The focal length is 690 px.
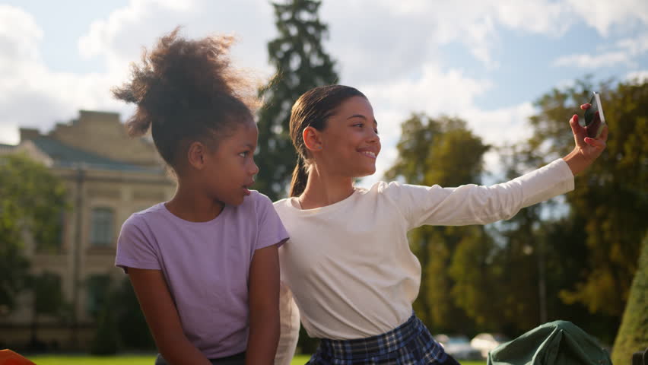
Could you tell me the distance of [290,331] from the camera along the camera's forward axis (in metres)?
3.17

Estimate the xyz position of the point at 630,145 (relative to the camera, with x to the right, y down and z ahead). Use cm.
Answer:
(996, -120, 2223)

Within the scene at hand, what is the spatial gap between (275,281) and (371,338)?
1.71 ft

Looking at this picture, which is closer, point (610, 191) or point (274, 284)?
point (274, 284)

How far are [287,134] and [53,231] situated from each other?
44.5ft

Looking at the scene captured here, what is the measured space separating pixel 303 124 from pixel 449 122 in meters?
34.0

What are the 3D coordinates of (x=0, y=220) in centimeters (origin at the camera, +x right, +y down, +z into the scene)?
(-1494, 174, 3164)

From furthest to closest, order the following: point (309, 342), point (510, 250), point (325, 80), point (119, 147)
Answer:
point (119, 147) > point (510, 250) > point (325, 80) > point (309, 342)

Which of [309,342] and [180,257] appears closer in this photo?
[180,257]

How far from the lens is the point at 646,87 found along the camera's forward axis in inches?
932

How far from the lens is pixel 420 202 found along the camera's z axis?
2.98 meters

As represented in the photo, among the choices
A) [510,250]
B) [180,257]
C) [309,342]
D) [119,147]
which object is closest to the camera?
[180,257]

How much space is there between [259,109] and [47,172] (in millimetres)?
31801

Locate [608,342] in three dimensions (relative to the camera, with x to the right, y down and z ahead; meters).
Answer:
(14.81, 8.32, 35.62)

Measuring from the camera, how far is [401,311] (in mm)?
2977

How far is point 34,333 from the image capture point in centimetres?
3519

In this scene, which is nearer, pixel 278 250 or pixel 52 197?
pixel 278 250

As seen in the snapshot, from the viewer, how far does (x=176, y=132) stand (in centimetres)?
274

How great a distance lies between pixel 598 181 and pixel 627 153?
116 inches

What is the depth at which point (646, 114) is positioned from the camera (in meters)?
23.0

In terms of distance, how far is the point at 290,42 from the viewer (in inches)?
1118

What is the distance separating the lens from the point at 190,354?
255cm

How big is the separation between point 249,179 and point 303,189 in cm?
82
